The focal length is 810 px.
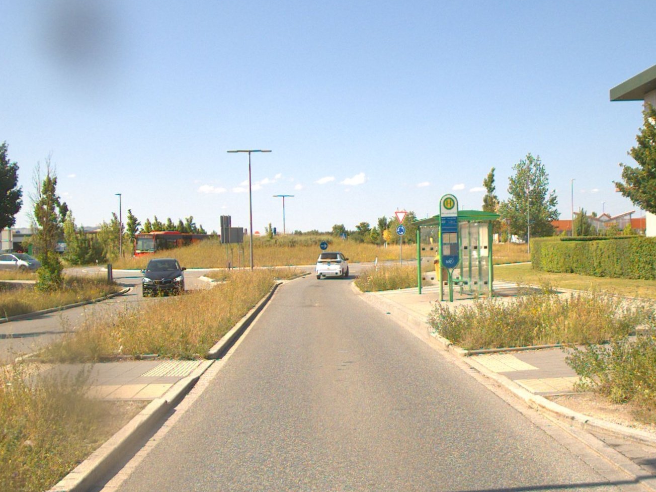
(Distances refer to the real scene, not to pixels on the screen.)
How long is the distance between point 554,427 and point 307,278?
3917 cm

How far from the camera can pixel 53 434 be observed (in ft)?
21.3

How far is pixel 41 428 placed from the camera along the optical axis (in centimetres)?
657

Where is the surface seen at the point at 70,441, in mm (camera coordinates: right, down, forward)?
(-1919, 1396, 6172)

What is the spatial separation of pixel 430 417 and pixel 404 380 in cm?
239

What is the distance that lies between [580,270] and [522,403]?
28.1 m

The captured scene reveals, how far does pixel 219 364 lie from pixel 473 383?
154 inches

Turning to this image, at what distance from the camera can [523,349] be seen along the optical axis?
40.9 ft

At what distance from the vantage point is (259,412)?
8242 mm

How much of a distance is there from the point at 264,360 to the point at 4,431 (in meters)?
6.59

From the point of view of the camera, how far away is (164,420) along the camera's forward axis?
7847 mm

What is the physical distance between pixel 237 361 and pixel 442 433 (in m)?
5.68

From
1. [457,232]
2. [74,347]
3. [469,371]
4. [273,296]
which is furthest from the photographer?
[273,296]

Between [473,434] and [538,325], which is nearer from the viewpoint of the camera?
[473,434]

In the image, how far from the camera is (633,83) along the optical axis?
134ft

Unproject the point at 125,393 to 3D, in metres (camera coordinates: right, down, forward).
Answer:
(-2.26, 1.57, 9.18)

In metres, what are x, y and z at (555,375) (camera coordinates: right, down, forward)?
(2.79, 1.51, 9.82)

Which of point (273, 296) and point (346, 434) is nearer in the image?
point (346, 434)

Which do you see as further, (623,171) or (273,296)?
(273,296)

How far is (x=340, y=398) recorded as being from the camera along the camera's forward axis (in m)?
8.93

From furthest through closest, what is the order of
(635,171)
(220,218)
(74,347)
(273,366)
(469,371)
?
(220,218), (635,171), (74,347), (273,366), (469,371)

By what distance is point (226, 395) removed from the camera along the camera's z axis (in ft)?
30.1

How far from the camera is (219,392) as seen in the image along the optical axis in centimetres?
931
